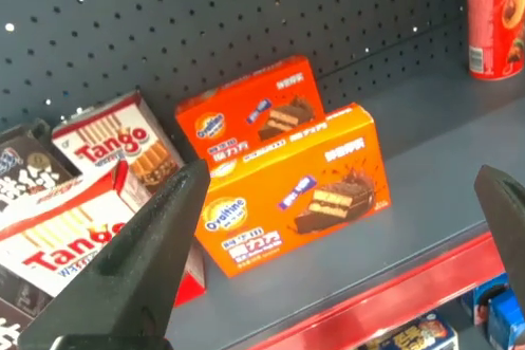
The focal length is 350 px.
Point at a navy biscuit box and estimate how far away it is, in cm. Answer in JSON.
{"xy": [510, 342], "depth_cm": 54.2}
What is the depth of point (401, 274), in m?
0.29
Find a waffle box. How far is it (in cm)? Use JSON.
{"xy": [116, 130], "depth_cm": 38.5}
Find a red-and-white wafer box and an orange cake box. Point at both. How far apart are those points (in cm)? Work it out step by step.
Red-and-white wafer box: pixel (72, 217), depth ~ 24.3 cm
Orange cake box: pixel (304, 185), depth ~ 29.6 cm
Offset in the image plane ~ 16.5 cm
Depth offset = 29.6 - 24.3 = 5.3 cm
Straight-line distance = sqrt(offset in the image plane**2 + depth offset**2) = sqrt(16.5**2 + 5.3**2) = 17.3 cm
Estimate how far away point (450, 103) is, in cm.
45.0
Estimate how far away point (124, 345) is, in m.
0.07
